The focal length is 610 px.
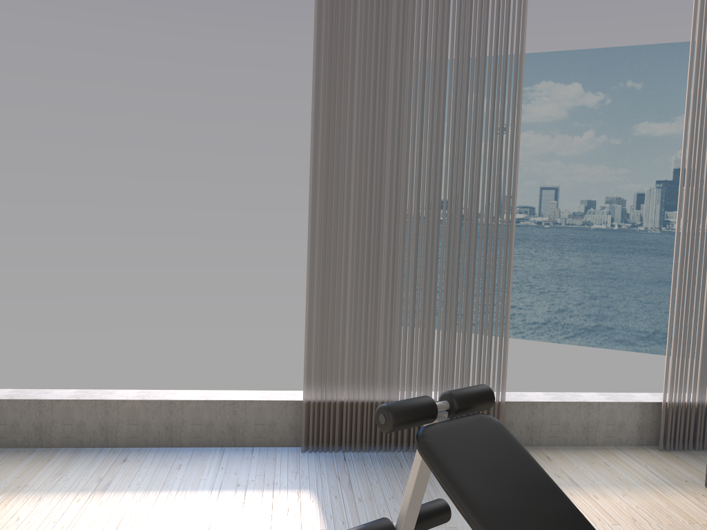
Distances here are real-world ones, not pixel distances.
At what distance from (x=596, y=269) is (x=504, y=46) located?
29.5 meters

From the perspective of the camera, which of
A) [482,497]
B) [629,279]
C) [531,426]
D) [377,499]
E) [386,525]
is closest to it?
[482,497]

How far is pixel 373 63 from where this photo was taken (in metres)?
3.14

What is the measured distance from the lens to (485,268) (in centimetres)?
331

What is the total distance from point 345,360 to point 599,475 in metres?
1.42

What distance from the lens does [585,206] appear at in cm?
3045

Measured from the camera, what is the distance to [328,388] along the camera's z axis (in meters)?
3.27

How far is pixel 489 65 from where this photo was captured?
3.20 metres

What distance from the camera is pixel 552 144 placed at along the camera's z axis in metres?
30.9

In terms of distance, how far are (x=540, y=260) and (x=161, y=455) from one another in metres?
30.2

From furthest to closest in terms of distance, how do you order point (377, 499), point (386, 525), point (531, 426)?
point (531, 426) → point (377, 499) → point (386, 525)

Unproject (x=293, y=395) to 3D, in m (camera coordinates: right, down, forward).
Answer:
(-0.33, 0.73, 3.41)

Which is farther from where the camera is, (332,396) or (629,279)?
(629,279)

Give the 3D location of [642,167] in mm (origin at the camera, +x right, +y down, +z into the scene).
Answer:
(13821, -4673, 29286)

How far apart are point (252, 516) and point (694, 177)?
288cm

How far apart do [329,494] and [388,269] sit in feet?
3.83

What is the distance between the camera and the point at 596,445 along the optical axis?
139 inches

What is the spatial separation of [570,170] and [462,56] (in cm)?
2953

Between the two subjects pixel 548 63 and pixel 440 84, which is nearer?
pixel 440 84

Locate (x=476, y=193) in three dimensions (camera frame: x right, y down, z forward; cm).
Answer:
(65, -38, 325)

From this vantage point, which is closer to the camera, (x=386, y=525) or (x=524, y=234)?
(x=386, y=525)

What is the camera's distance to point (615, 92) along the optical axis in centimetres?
2957

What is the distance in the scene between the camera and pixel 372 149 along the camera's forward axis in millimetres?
3202
